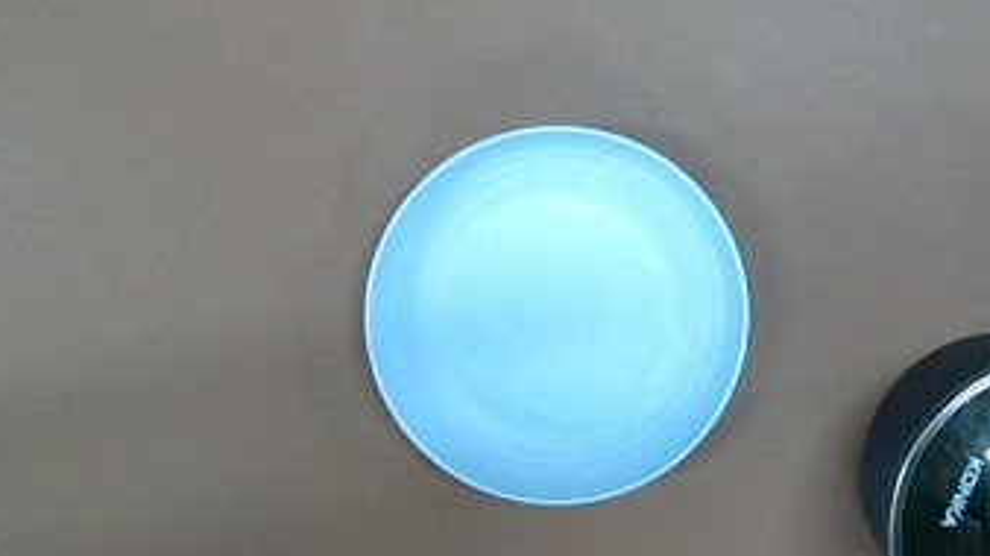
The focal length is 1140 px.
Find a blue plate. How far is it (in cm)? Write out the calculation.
Pixel: (557, 299)
Edges: (367, 316), (748, 316)
Span in the image = 748 - 367 = 381 px
Physical span ≈ 19.9 cm
Distance from the camera = focal length · physical span / span in the image = 1140 · 19.9 / 381 = 59.5 cm
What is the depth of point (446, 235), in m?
0.595
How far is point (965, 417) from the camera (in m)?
0.534
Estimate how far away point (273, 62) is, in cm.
59.0
